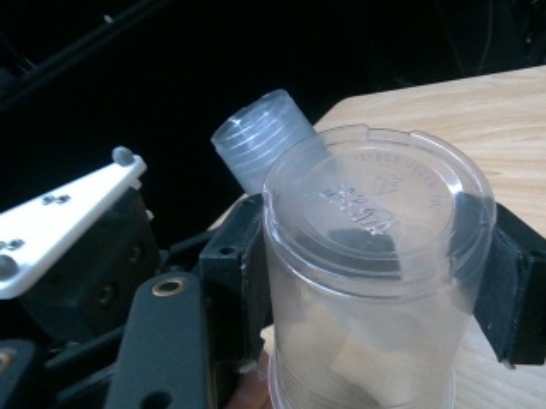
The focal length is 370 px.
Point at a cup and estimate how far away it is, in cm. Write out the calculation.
Pixel: (269, 125)
Endpoints: (227, 167), (300, 113)
Apparent size = sqrt((300 - 227)^2 + (167 - 113)^2) = 91 px
Physical size: about 4.9 cm
Distance = focal length * physical size / apparent size = 370 * 4.9 / 91 = 19.9 cm
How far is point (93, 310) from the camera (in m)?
0.12
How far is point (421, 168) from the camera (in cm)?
8.6
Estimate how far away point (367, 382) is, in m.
0.09
